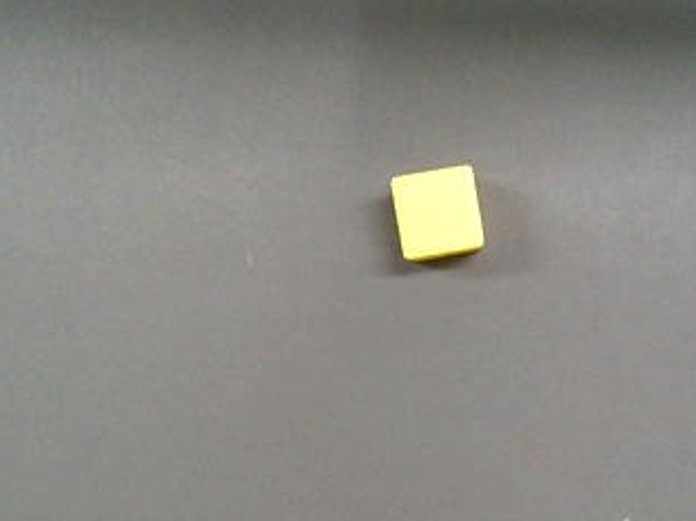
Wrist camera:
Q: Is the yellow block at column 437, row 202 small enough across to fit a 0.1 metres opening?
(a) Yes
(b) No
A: (a)
